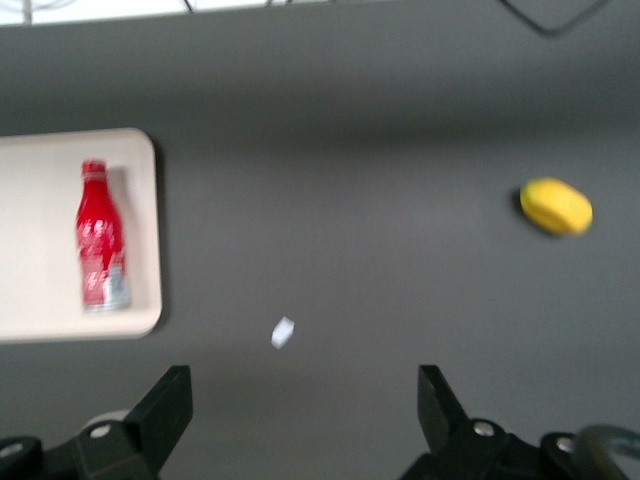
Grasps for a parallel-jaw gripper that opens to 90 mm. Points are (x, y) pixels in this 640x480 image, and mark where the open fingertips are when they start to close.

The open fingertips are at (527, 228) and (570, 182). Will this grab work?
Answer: Yes

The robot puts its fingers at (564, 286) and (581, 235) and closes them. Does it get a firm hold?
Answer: No

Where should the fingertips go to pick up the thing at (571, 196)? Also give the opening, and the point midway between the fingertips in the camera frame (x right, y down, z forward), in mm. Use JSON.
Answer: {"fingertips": [[540, 175], [569, 239]], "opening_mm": 90, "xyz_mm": [294, -42, 488]}

